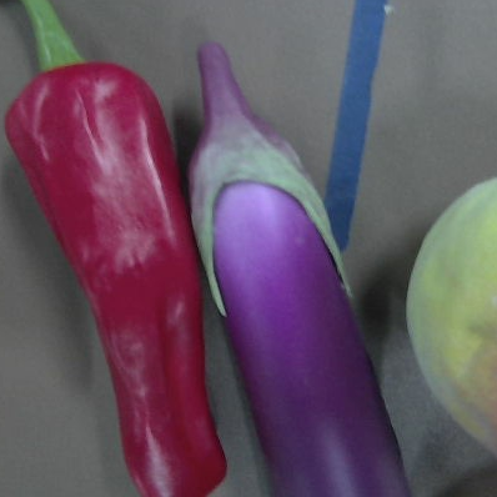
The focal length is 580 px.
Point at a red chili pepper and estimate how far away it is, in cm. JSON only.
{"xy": [88, 134], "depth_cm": 15.3}
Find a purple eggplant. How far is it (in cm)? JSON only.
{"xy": [271, 256], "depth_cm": 15.0}
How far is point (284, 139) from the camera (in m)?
0.183
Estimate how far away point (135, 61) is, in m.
0.183
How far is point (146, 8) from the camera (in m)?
0.181
